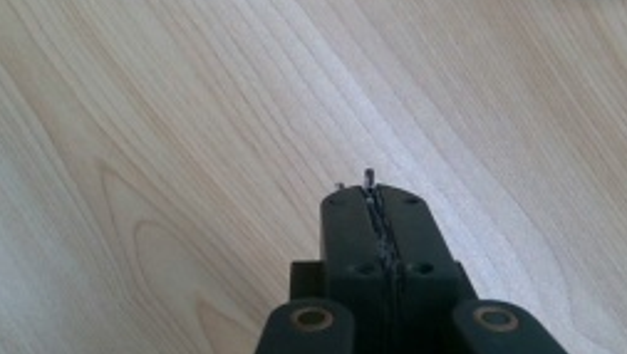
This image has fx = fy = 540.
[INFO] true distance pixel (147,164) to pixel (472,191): 139 mm
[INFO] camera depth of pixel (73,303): 221 mm
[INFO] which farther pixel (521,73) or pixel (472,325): pixel (521,73)
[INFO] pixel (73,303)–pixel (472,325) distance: 196 mm
